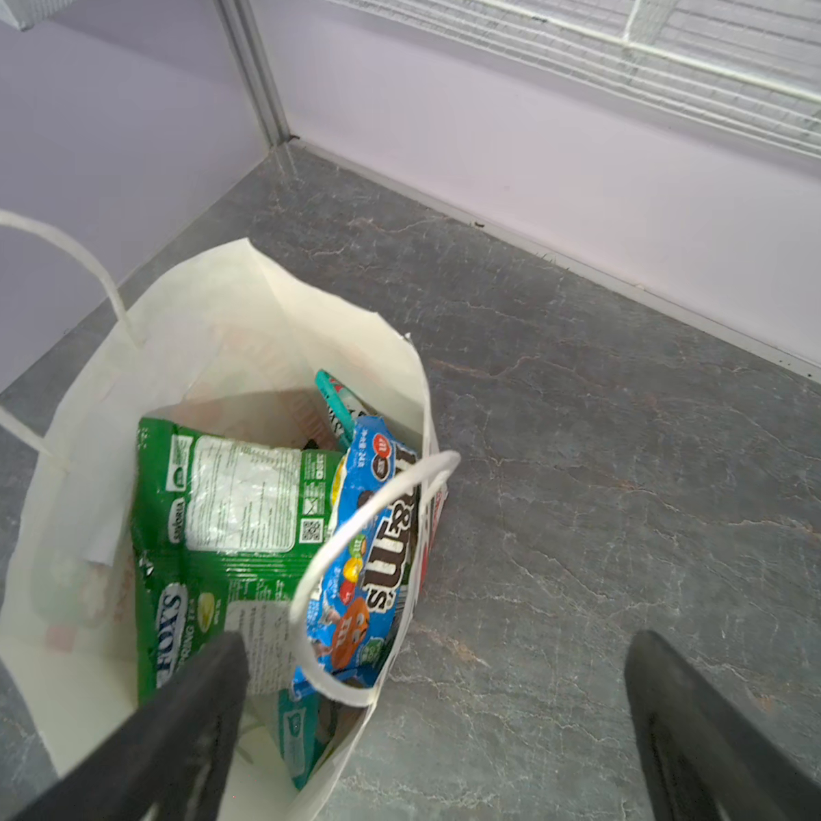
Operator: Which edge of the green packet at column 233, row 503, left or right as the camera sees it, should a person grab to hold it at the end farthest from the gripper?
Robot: left
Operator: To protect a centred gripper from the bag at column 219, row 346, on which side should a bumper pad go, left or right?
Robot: left
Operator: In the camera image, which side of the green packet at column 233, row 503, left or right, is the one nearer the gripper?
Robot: right
